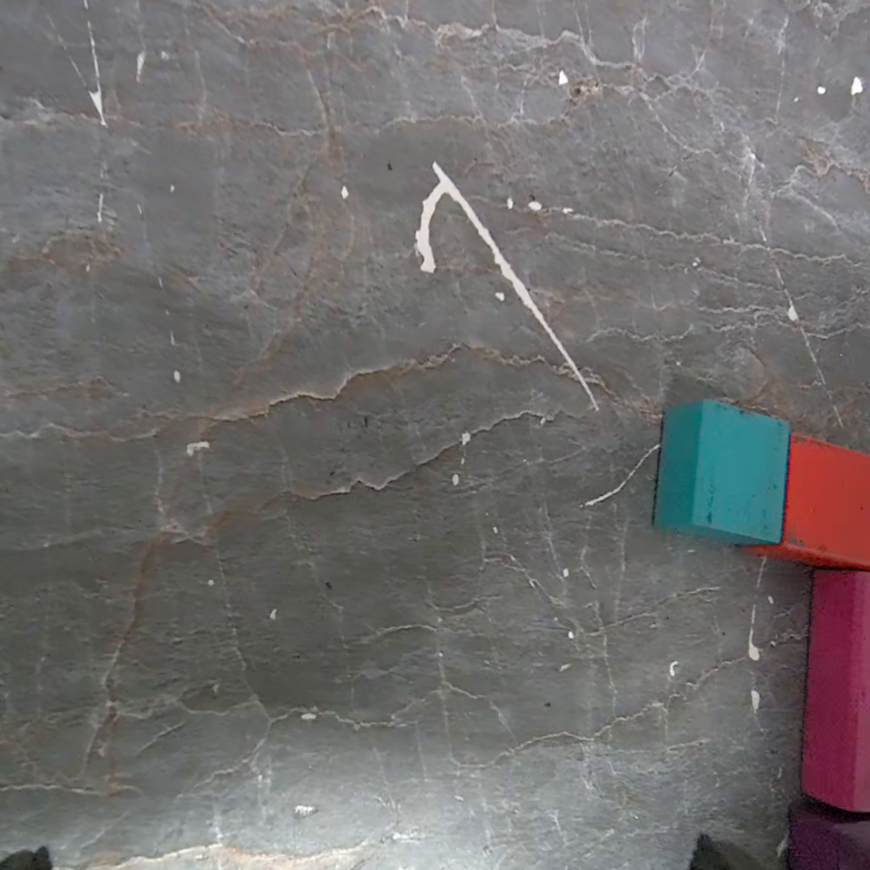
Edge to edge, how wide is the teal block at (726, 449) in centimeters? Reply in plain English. It measures about 3.3 cm.
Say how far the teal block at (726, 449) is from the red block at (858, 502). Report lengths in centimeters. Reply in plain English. Somewhere around 4.7 cm.
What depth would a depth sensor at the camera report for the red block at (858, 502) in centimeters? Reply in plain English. About 18.0 cm.
